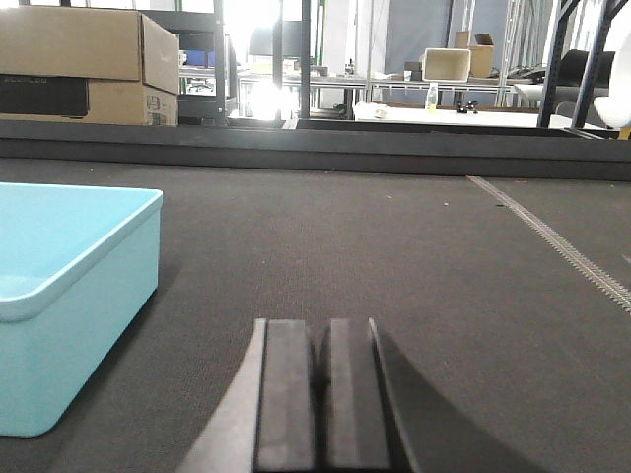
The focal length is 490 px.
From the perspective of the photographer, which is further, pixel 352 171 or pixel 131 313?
pixel 352 171

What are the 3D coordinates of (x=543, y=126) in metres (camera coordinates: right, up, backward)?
(0.916, 0.375, -1.958)

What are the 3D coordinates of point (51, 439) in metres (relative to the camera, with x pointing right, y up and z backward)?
(-0.166, -0.139, -0.310)

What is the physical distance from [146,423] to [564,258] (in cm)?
50.4

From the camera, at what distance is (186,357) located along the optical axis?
0.39 metres

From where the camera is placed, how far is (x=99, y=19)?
910 millimetres

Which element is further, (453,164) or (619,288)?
(453,164)

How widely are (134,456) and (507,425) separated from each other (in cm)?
24.1

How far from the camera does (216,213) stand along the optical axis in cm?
71.5

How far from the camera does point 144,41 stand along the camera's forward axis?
0.95 metres

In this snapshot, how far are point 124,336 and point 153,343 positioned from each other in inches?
1.09

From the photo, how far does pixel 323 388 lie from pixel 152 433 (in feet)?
0.90

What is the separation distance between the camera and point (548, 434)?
1.055 feet

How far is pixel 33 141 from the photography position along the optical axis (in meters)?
0.94

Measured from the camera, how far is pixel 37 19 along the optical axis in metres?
0.90

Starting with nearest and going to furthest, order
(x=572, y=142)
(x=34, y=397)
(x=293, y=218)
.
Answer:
(x=34, y=397), (x=293, y=218), (x=572, y=142)

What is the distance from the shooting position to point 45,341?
0.29 metres

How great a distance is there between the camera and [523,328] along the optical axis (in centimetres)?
44.3

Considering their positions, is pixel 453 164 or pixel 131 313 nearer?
pixel 131 313

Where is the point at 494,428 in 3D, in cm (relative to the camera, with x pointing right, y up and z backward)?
(11.9, -13.8, -32.5)

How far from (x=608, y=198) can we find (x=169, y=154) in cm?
81.1

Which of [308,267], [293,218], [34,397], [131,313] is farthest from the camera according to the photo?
[293,218]

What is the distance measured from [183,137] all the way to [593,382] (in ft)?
2.61
